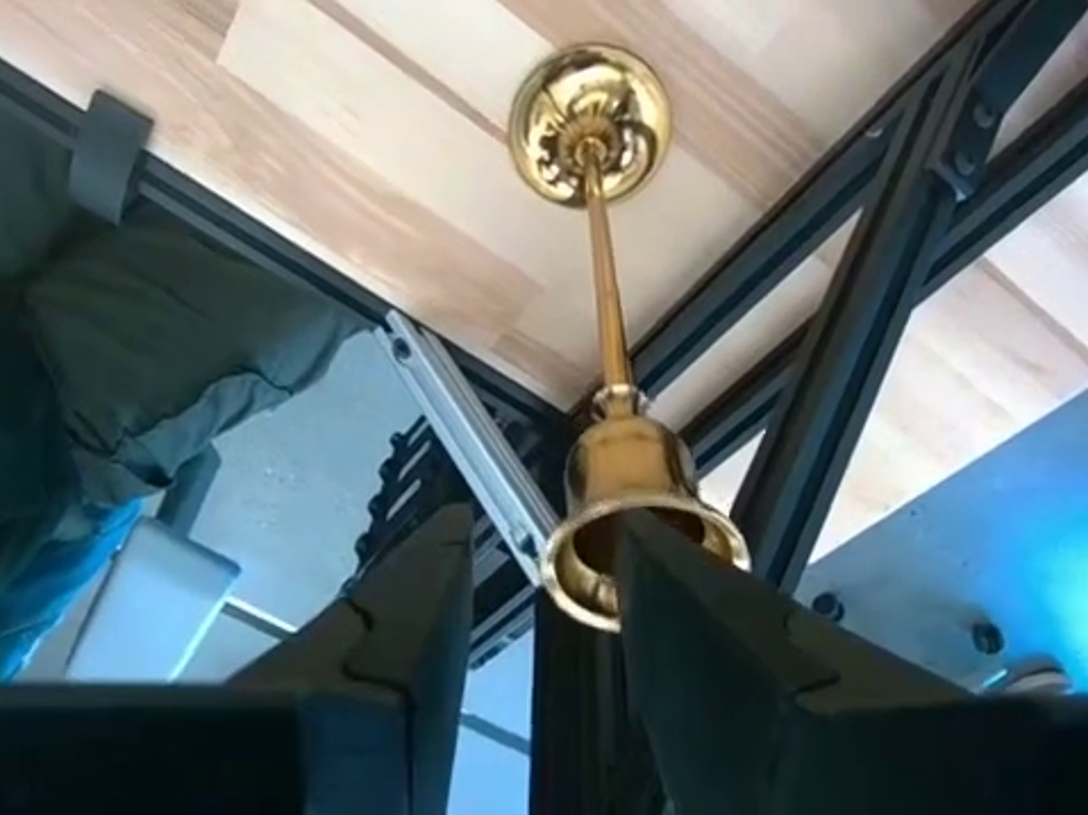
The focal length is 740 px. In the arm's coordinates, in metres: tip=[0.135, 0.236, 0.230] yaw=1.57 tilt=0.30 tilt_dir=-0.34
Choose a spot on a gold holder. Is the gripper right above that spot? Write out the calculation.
Gold holder: at (593, 107)
Spot straight below the gripper: (562, 113)
Error right in the picture ~ 0.013 m
Error up in the picture ~ 0.003 m
Picture right, in the arm's axes = (cos(yaw), sin(yaw)) = (cos(1.57), sin(1.57)) = (0.001, 1.000)
Picture up, in the arm's axes = (-sin(yaw), cos(yaw)) = (-1.000, 0.001)
Move = error right * picture right + error up * picture up = 0.013 * (0.001, 1.000) + 0.003 * (-1.000, 0.001) = (-0.003, 0.013) m
Target = tip + move = (0.135, 0.236) + (-0.003, 0.013) = (0.132, 0.249) m
Distance to move = sqrt((-0.003)**2 + 0.013**2) = 0.013 m
Lined up (within 0.02 m)? 0.013 < 0.02, so yes
